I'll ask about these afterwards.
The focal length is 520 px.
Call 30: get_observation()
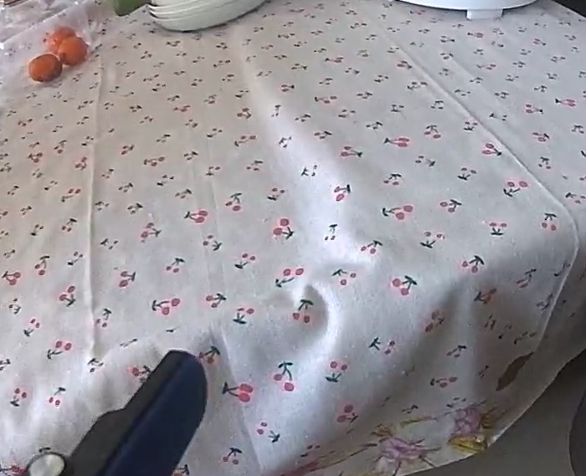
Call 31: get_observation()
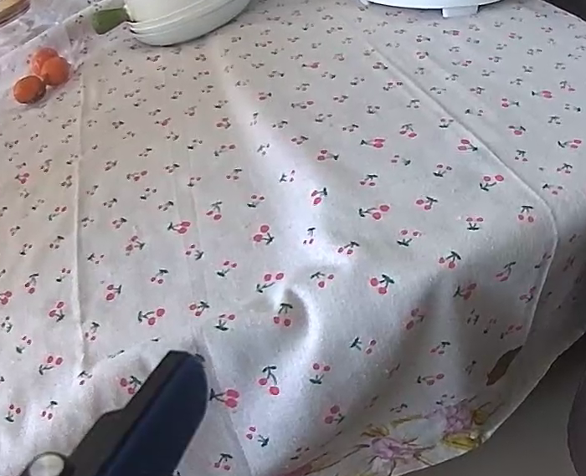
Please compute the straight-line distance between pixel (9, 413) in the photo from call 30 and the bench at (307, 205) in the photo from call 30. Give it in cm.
23 cm.
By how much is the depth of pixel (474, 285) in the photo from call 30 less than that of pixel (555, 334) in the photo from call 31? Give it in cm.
11 cm.
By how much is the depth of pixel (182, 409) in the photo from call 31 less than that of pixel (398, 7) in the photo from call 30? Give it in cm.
44 cm.
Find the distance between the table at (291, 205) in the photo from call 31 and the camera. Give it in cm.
34 cm.
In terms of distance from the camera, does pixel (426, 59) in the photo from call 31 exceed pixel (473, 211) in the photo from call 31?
Yes.
